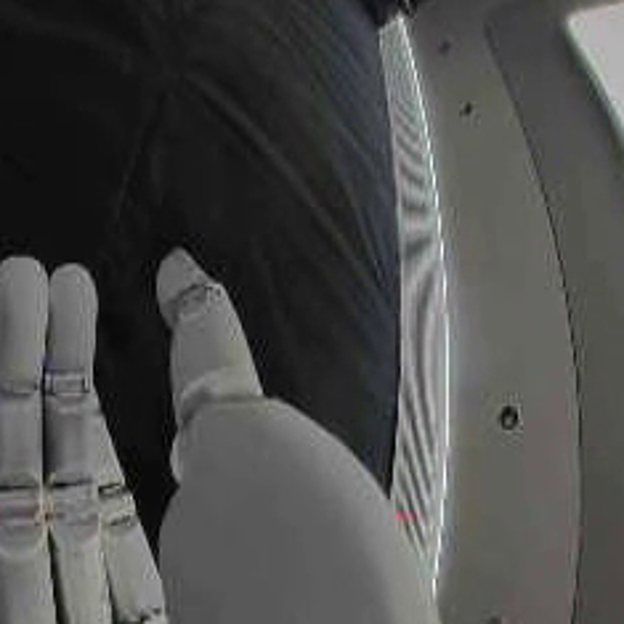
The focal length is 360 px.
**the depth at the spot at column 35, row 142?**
1.8 feet or so.

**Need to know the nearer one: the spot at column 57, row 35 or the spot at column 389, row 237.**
The spot at column 57, row 35 is nearer the lens.

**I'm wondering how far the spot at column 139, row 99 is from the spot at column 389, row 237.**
Just about 3.7 feet.

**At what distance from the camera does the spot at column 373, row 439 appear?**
Approximately 4.3 feet.

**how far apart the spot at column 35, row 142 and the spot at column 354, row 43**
I get 5.5 feet.

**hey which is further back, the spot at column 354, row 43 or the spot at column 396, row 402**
I think the spot at column 354, row 43.

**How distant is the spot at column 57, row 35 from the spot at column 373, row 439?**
~4.4 feet

